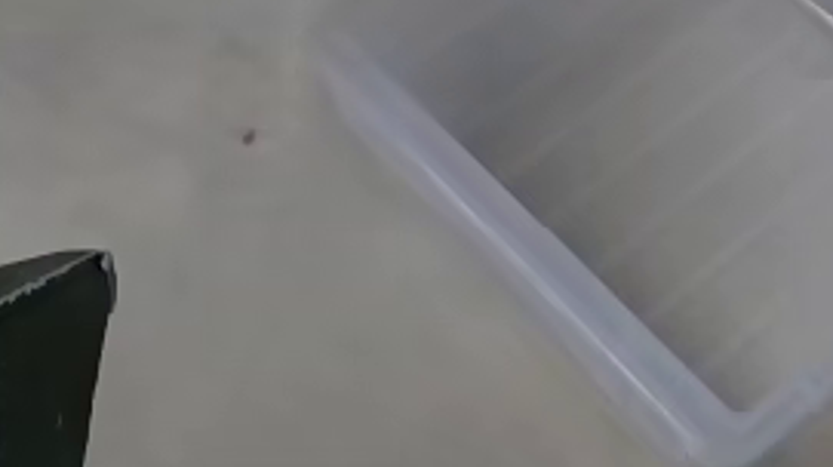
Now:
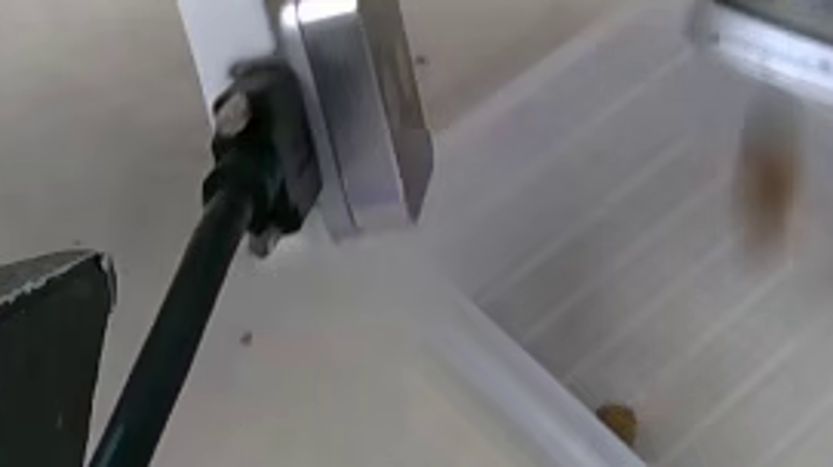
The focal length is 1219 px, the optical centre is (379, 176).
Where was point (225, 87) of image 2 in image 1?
moved
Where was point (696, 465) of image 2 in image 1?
[690, 315]
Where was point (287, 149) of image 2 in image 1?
moved
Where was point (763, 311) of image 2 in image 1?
[779, 146]
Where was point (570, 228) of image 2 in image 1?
[567, 51]
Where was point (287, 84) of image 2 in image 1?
moved
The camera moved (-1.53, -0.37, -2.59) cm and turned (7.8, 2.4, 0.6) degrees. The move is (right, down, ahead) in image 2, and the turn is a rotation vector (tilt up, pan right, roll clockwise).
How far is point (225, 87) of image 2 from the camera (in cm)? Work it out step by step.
Same point in image 1: it moved, so can't triangulate
Estimated depth ≈ 16.4 cm
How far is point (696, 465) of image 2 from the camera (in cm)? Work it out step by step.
Same point in image 1: (690, 315)
Lens distortion: small
Without the rotation = (690, 315) rotated by (-7.8, -2.4, -0.6) degrees = (645, 482)
Shift in x = 645 − 696 = -51 px
Pixels from centre = 645 − 379 = 266 px
Depth = (focal length × move right − pixels from centre × move ahead) / shift = (1219 × (-1.53) − 266 × (-2.59)) / (-51) = (-1865.07 − (-688.94)) / (-51) = -1176.13 / (-51) = 23.1 cm
